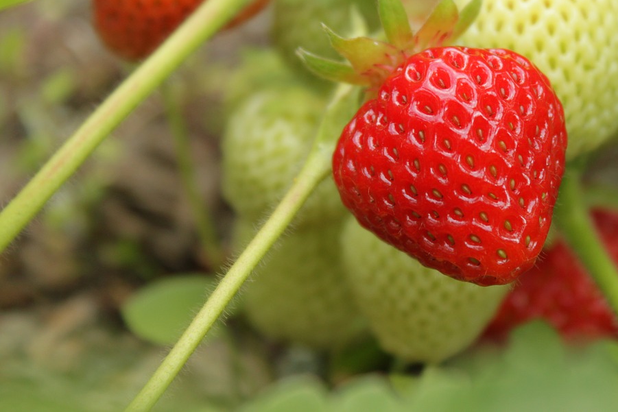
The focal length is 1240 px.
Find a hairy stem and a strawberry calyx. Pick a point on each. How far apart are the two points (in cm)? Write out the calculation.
Hairy stem: pixel (234, 280), depth ≈ 14.0 cm
Strawberry calyx: pixel (397, 42), depth ≈ 15.2 cm
Offset across the image ≈ 3.3 cm
Depth offset = 15.2 - 14.0 = 1.2 cm
Distance = √(offset across the image² + depth offset²) = √(3.3² + 1.2²) = 3.5 cm
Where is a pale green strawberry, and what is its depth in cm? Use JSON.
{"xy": [564, 33], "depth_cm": 15.5}
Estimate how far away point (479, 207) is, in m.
0.14
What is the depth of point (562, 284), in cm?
20.1
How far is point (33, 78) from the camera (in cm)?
27.7
